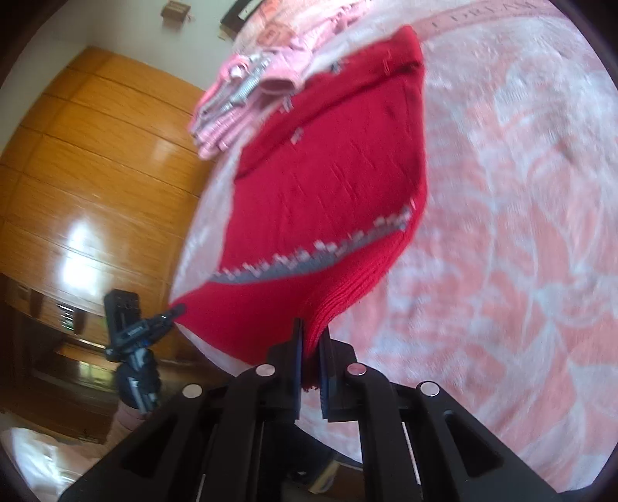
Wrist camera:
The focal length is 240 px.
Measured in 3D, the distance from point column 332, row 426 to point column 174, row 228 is seventy-six inches.
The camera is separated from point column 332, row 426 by six inches.
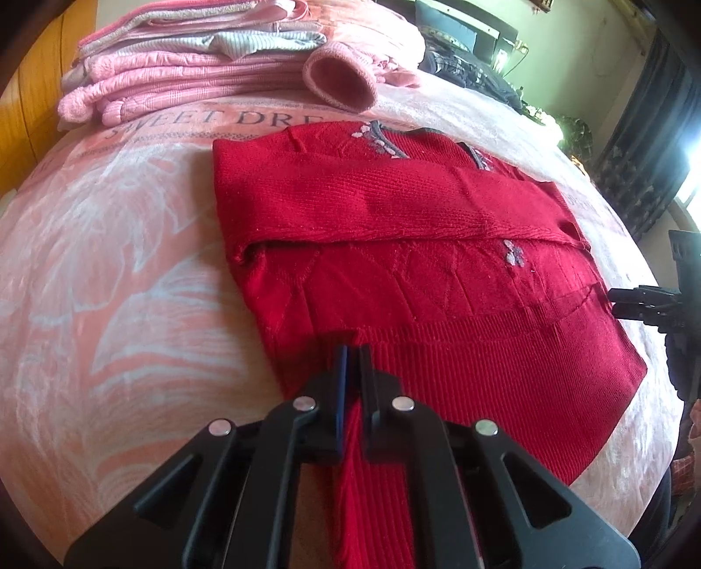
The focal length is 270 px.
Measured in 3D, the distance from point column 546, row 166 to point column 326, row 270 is twenty-five inches.
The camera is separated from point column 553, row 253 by nine inches.
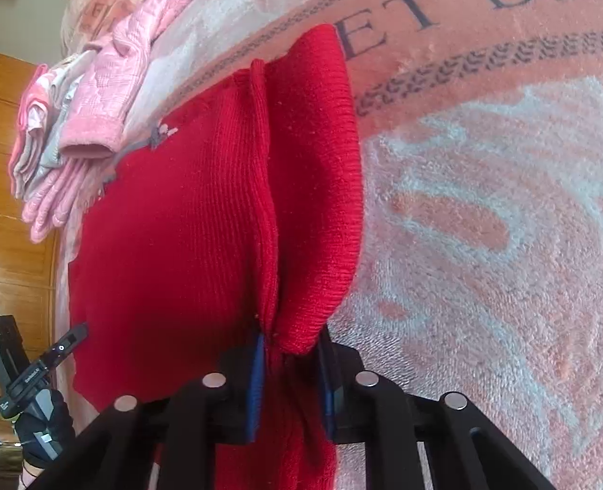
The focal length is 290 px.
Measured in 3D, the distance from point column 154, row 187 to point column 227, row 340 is five inches.
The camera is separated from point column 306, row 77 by four inches.
